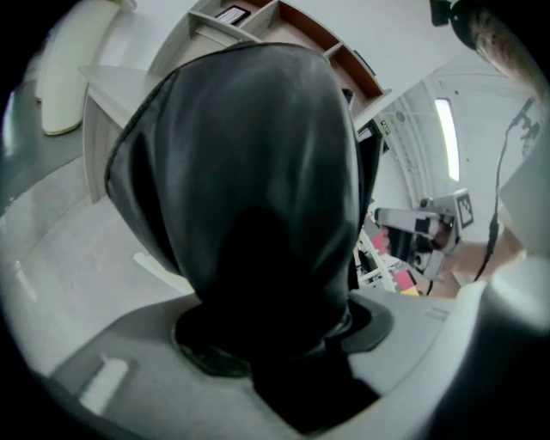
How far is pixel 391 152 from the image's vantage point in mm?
3125

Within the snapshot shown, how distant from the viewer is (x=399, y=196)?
375.5 cm

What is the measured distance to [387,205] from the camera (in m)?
3.89

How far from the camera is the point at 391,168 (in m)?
3.38
